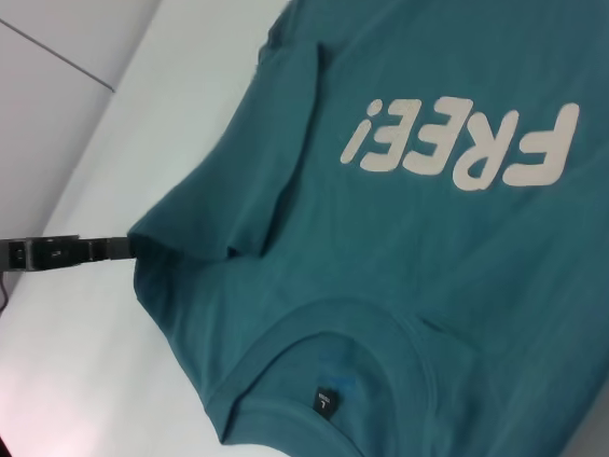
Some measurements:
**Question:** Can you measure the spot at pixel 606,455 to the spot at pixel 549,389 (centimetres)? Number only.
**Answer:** 3.4

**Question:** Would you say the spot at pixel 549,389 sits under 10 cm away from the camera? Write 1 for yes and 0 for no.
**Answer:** 0

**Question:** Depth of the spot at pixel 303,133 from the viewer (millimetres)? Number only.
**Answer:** 516

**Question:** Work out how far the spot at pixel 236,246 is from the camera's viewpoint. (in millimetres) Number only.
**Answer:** 509

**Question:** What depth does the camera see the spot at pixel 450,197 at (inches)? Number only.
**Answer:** 15.1

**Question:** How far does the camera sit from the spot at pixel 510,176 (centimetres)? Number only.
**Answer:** 35.7

